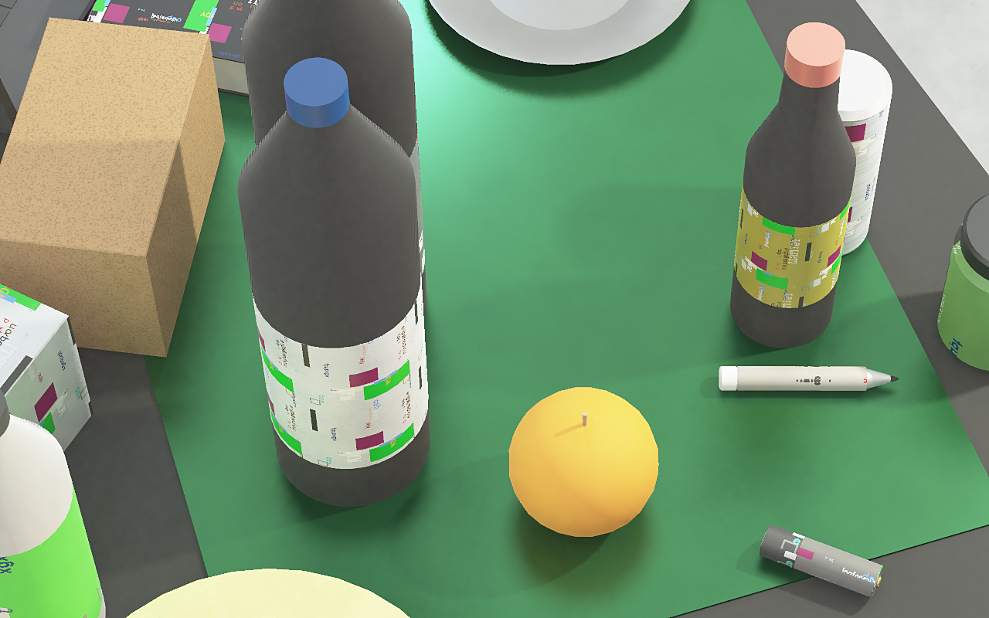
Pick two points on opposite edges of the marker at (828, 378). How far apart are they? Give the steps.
Real span ≈ 10.3 cm
Opposite edges: (718, 378), (898, 378)
Span in the image = 898 - 718 = 180 px
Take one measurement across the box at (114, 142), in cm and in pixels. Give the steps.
Real span ≈ 17.7 cm
Opposite edges: (68, 315), (146, 28)
Span in the image = √((146 - 68)² + (315 - 28)²) = 297 px
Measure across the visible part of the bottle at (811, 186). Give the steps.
Real span ≈ 5.9 cm
Opposite edges: (743, 179), (852, 191)
Span in the image = √((852 - 743)² + (191 - 179)²) = 110 px
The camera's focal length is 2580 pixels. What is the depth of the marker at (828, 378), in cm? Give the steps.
Distance from the camera = focal length × real span / span in the image = 2580 × 10.3 / 180 = 147.6 cm
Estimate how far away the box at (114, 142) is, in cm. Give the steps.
Distance from the camera = focal length × real span / span in the image = 2580 × 17.7 / 297 = 153.8 cm
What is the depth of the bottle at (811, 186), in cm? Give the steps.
Distance from the camera = focal length × real span / span in the image = 2580 × 5.9 / 110 = 138.4 cm
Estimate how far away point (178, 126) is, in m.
1.472
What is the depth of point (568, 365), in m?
1.493
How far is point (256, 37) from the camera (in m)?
1.315
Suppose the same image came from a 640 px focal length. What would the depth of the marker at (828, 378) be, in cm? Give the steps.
Distance from the camera = focal length × real span / span in the image = 640 × 10.3 / 180 = 36.6 cm
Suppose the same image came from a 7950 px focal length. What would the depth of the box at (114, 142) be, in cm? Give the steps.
Distance from the camera = focal length × real span / span in the image = 7950 × 17.7 / 297 = 473.8 cm
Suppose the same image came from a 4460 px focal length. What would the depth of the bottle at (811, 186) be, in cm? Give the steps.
Distance from the camera = focal length × real span / span in the image = 4460 × 5.9 / 110 = 239.2 cm
